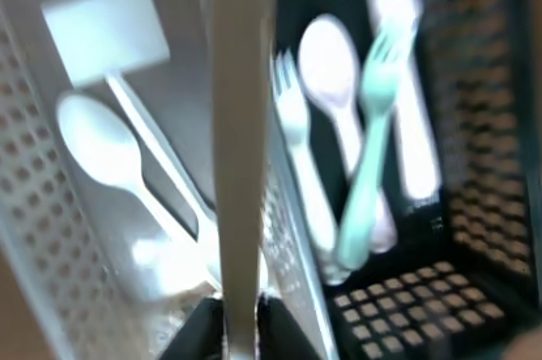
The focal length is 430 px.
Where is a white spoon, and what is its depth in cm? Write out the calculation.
Position in the image: (97, 136)
Opposite edges: (61, 98), (190, 245)
Size in pixels = √((190 - 61)² + (245 - 98)²) = 196 px
Physical size ≈ 12.0 cm
Distance = focal length · physical size / size in pixels = 430 · 12.0 / 196 = 26.3 cm
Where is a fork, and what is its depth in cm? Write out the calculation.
Position in the image: (291, 108)
Opposite edges: (278, 55), (335, 283)
Size in pixels = √((335 - 278)² + (283 - 55)²) = 235 px
Physical size ≈ 15.3 cm
Distance = focal length · physical size / size in pixels = 430 · 15.3 / 235 = 28.0 cm
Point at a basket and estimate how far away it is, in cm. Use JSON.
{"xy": [443, 298], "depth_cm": 25.9}
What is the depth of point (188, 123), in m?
0.263
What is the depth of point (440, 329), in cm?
23.8
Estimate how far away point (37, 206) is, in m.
0.206
